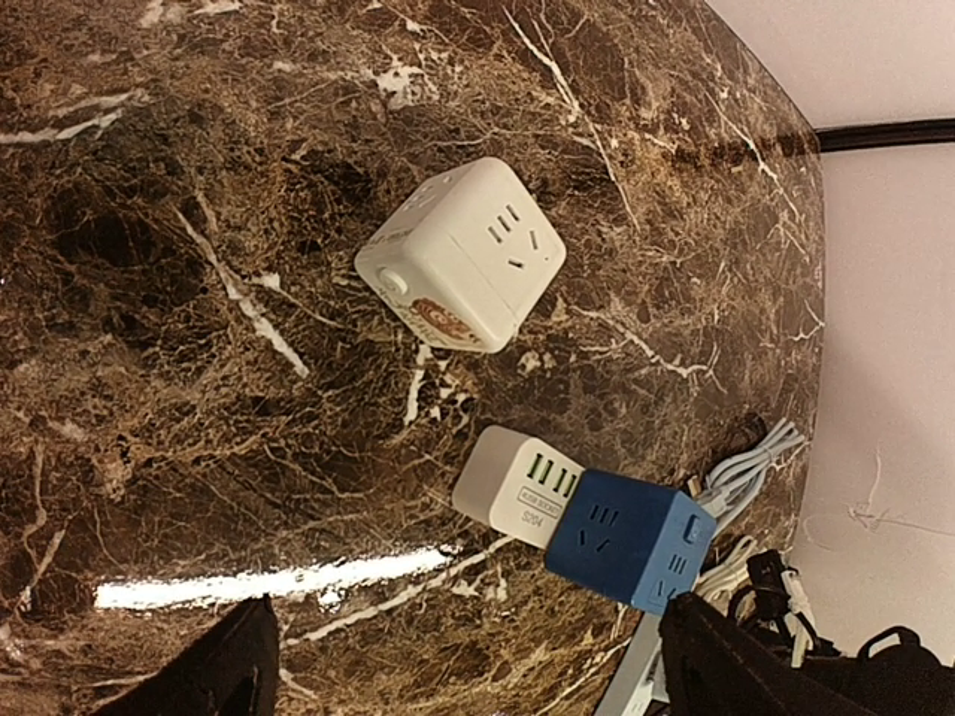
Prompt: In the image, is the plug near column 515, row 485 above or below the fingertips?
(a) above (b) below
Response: (a) above

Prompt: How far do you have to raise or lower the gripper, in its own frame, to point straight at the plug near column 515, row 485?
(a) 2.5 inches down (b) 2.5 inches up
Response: (a) 2.5 inches down

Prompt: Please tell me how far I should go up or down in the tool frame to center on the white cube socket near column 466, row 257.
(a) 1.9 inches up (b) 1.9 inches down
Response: (a) 1.9 inches up

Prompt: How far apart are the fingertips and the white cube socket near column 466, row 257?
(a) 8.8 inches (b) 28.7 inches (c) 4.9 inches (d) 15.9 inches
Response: (c) 4.9 inches

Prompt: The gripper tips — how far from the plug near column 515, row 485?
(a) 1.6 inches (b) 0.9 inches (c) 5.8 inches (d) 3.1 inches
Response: (c) 5.8 inches

